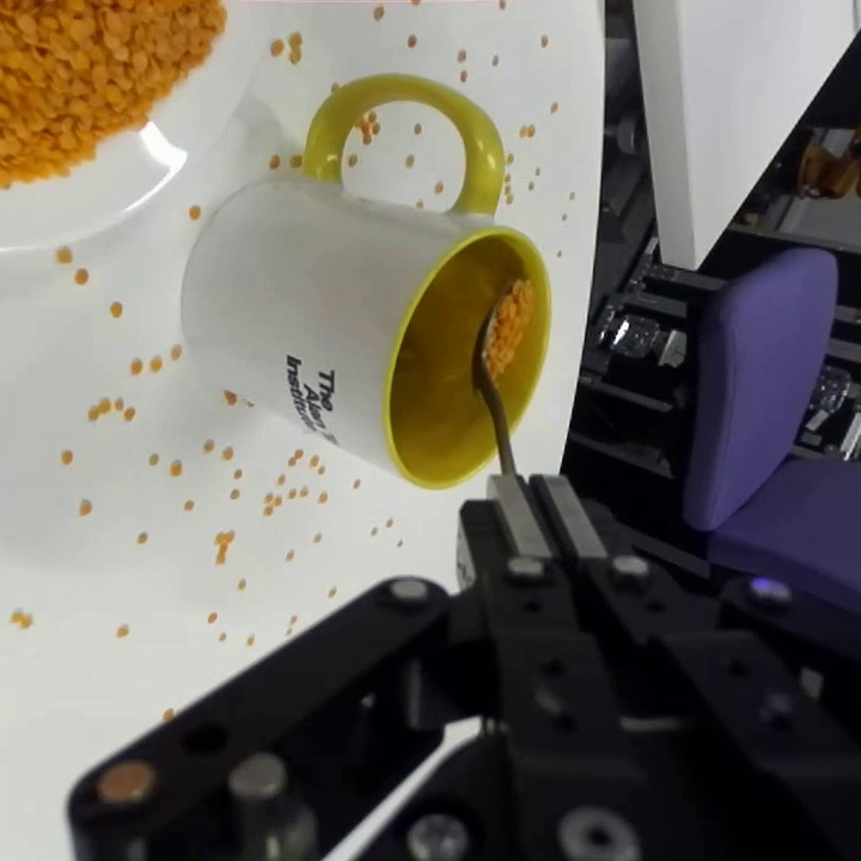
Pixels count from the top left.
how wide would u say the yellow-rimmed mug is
roughly 0.114 m
